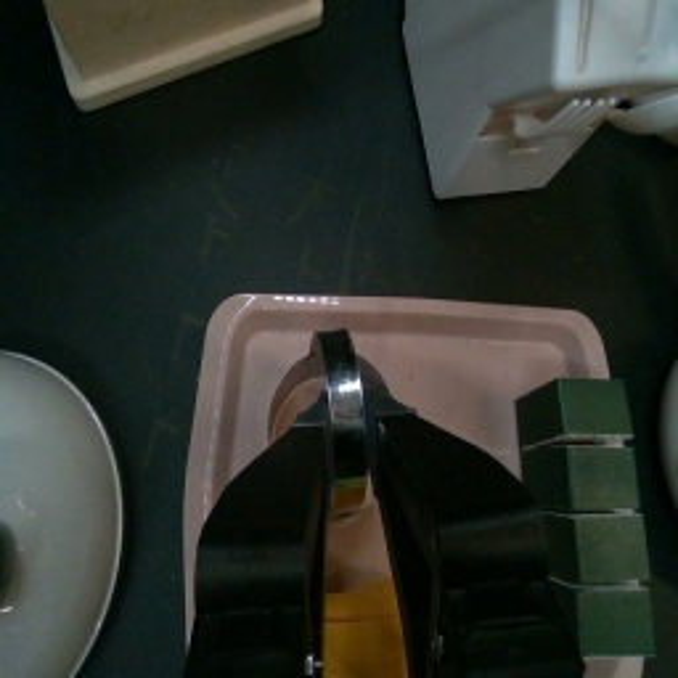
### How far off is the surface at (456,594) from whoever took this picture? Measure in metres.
Around 0.070 metres.

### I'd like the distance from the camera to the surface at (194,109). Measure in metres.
0.238 metres.

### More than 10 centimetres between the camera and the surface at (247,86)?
yes

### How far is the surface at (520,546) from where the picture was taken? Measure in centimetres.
Estimated at 7.1 centimetres.

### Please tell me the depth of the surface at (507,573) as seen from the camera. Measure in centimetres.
About 7.1 centimetres from the camera.

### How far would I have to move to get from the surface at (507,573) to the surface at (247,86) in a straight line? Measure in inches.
Best guess: 9.5 inches.

